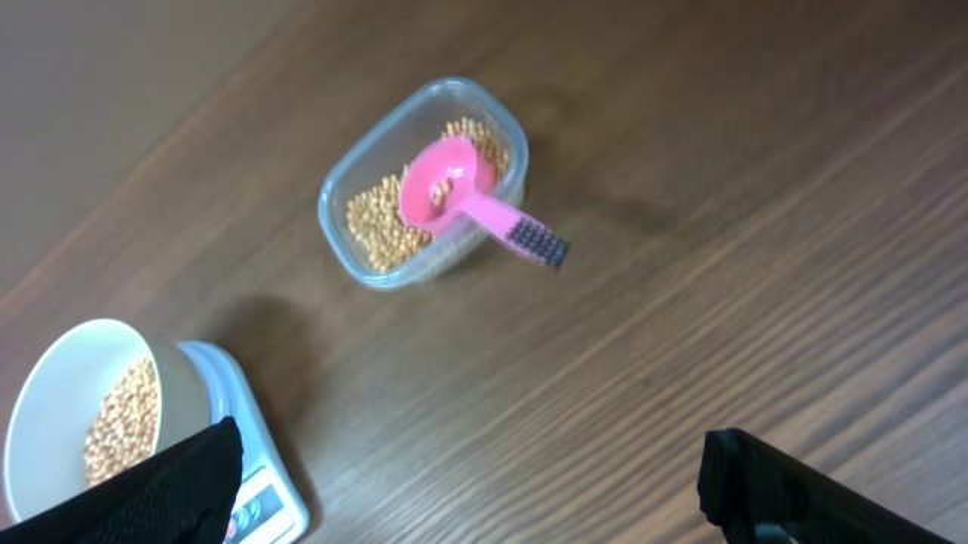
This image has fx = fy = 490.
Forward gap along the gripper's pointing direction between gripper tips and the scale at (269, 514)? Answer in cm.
20.0 centimetres

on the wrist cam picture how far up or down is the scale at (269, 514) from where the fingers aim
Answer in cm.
down 26.7 centimetres

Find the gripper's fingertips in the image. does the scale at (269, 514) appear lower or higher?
lower

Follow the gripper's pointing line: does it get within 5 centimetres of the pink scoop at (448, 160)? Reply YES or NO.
YES

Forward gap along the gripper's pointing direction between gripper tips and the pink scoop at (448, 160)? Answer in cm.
30.4 centimetres

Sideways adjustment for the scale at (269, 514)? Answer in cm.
left 16.8 centimetres

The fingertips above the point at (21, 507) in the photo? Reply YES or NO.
YES

